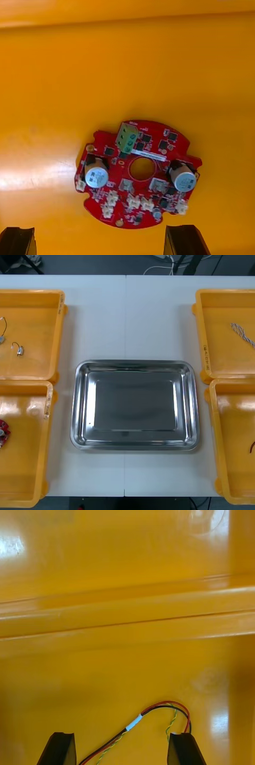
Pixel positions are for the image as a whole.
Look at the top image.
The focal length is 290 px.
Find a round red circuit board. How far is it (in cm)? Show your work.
Location: (127, 186)
Endpoints: (80, 157), (191, 191)
Span in the image = √((191 − 80)² + (191 − 157)²) = 116 px
Physical span ≈ 8.3 cm
Depth = focal length × physical span / span in the image = 290 × 8.3 / 116 = 20.8 cm
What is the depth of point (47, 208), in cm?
23.9
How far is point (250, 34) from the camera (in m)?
0.18
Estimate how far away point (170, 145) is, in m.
0.21
